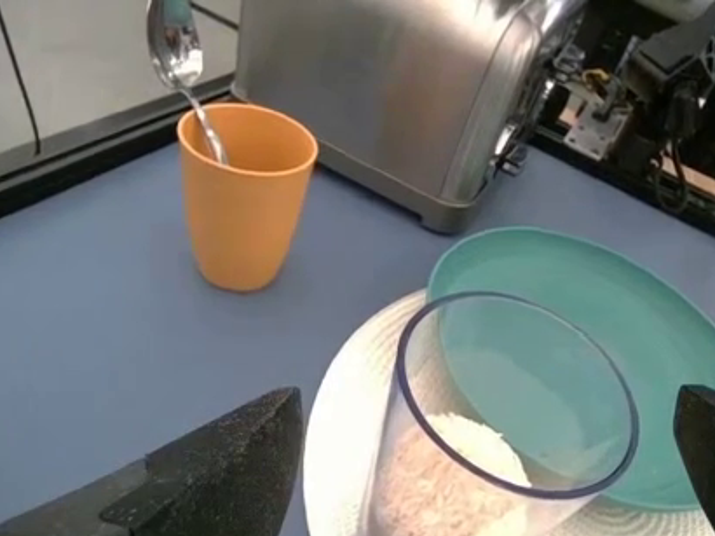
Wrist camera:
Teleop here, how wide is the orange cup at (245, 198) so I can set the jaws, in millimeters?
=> 74 millimeters
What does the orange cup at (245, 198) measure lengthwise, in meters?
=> 0.12 meters
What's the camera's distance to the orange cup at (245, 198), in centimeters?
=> 32 centimeters
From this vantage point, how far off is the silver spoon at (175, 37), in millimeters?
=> 306 millimeters
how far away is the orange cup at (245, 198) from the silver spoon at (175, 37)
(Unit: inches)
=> 4 inches
